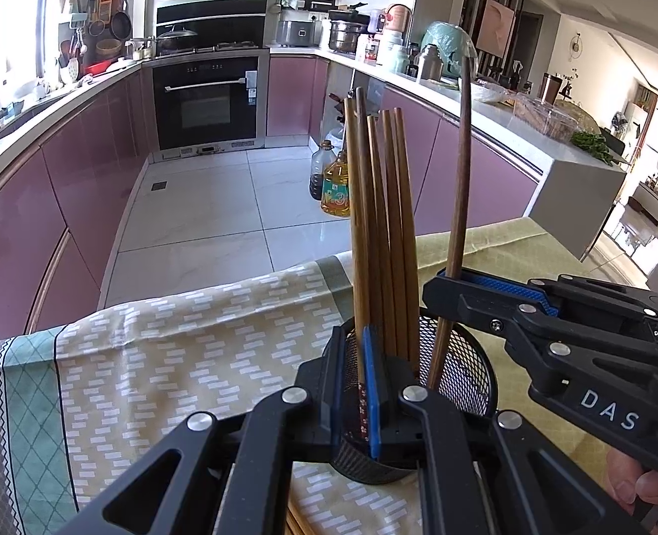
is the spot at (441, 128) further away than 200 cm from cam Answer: no
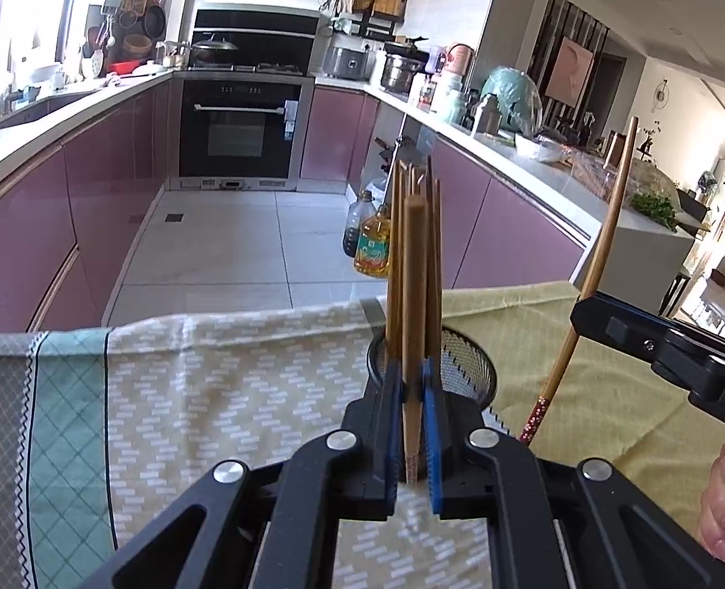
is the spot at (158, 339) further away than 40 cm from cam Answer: no
